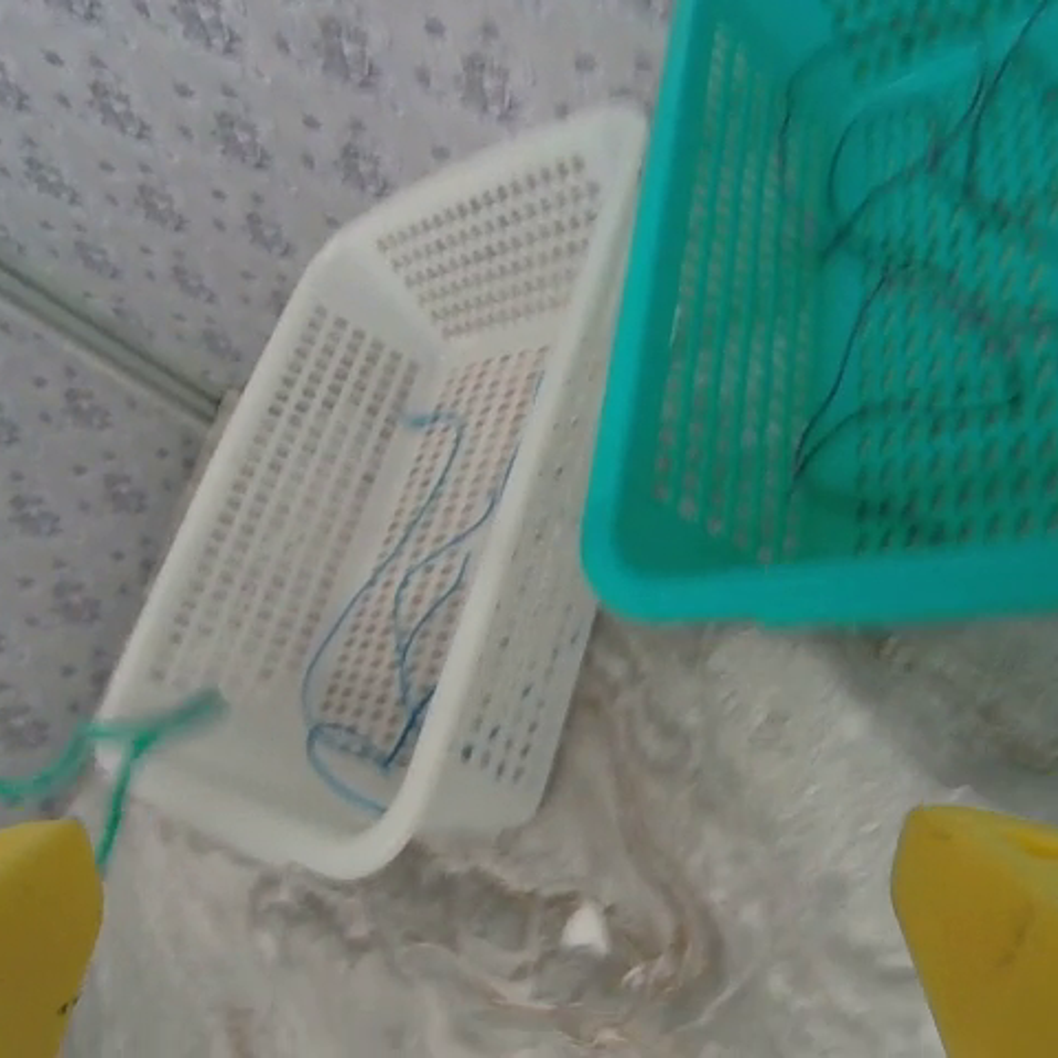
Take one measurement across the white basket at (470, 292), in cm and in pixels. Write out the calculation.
Physical size ≈ 34.6 cm
Opposite edges: (273, 860), (600, 110)
Size in pixels = √((600 − 273)² + (860 − 110)²) = 818 px
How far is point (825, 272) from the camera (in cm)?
38.4
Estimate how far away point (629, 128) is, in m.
0.368
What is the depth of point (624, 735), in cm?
35.7
